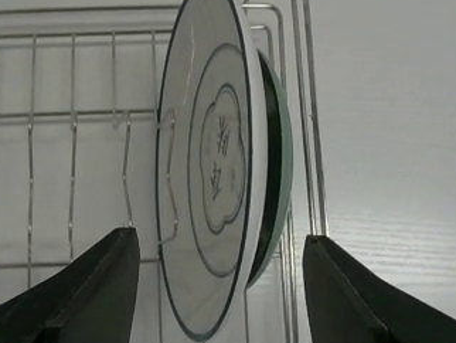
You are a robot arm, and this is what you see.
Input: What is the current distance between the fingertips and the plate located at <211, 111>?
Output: About 18.7 centimeters.
